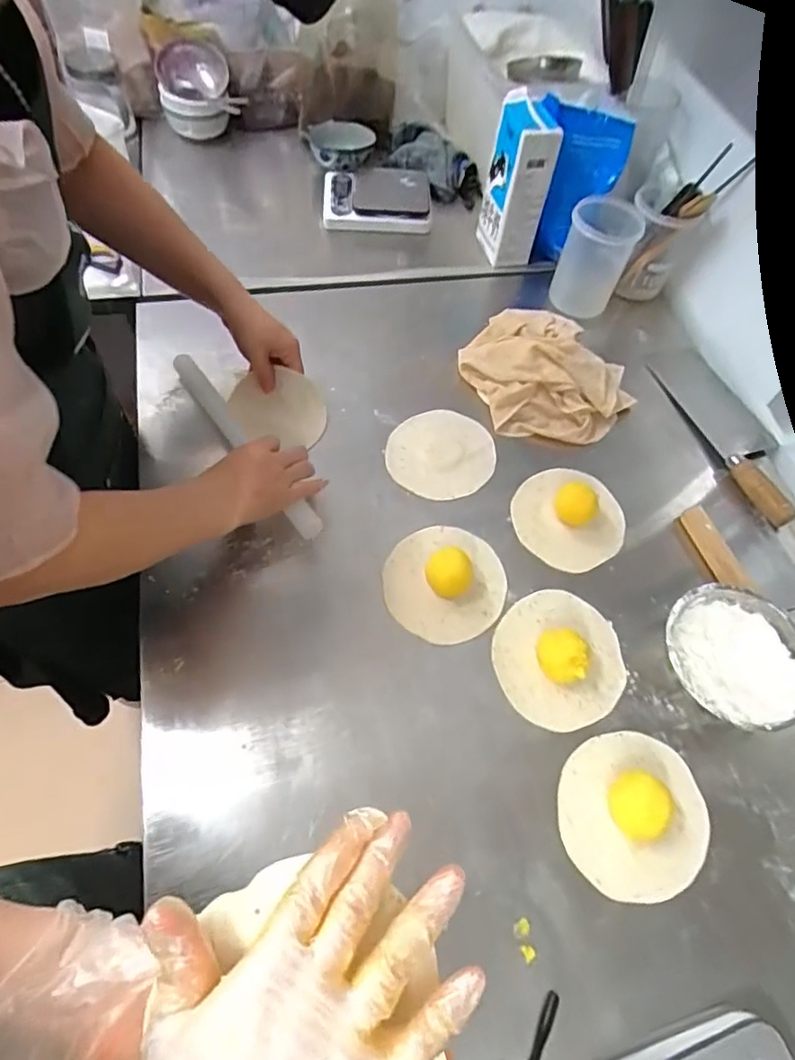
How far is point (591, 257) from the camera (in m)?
0.827
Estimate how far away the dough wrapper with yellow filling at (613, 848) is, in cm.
53.5
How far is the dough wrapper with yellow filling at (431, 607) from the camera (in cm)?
64.1
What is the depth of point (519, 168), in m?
0.839
